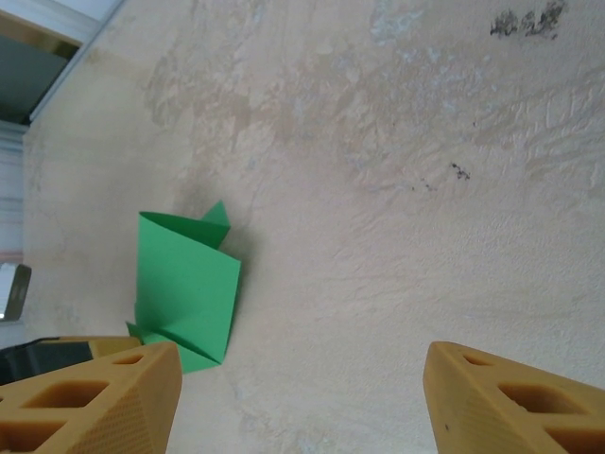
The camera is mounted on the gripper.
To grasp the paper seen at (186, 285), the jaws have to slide left.
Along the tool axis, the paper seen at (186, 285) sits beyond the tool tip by 17.0 centimeters.
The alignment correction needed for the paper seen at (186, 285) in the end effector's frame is 9.2 centimeters left and 10.1 centimeters down.
